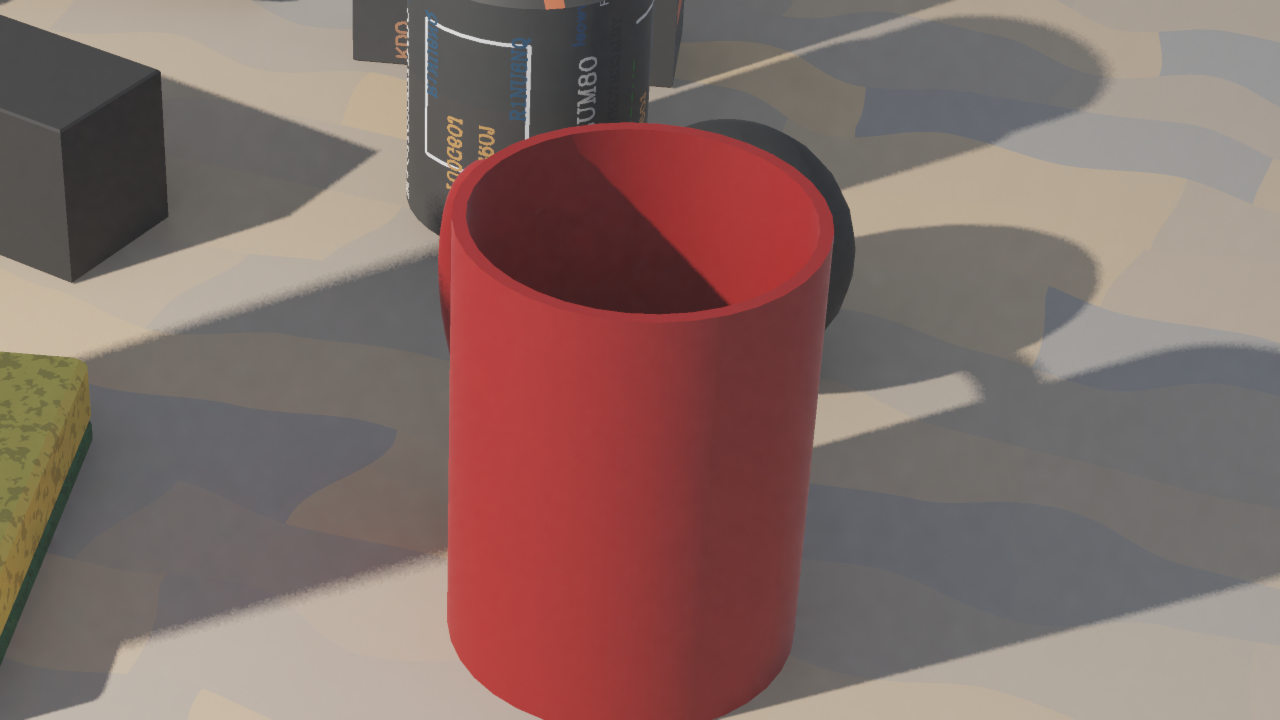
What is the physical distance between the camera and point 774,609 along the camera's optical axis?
2.085ft

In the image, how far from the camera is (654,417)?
1.920ft

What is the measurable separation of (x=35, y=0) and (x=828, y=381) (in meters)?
0.311

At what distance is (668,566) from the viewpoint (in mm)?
608

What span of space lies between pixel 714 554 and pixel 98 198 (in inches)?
9.56

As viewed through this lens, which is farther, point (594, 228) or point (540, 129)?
point (540, 129)

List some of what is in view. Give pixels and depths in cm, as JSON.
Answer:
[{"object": "mug", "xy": [630, 421], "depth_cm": 58.6}]

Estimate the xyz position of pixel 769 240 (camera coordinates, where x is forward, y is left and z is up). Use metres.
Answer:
(0.636, -0.029, 0.027)

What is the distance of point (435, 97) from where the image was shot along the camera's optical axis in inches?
30.24

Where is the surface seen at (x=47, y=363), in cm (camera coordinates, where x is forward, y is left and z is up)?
(69.9, 14.5, -0.1)

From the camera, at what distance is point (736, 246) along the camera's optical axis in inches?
25.39

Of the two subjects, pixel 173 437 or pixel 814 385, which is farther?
pixel 173 437

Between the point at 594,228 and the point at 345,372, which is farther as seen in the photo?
the point at 345,372

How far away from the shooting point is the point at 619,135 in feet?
2.089

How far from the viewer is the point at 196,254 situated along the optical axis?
0.788m

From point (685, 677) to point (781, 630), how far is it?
0.096ft

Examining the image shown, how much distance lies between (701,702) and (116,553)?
0.148 m

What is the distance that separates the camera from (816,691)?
0.648 m
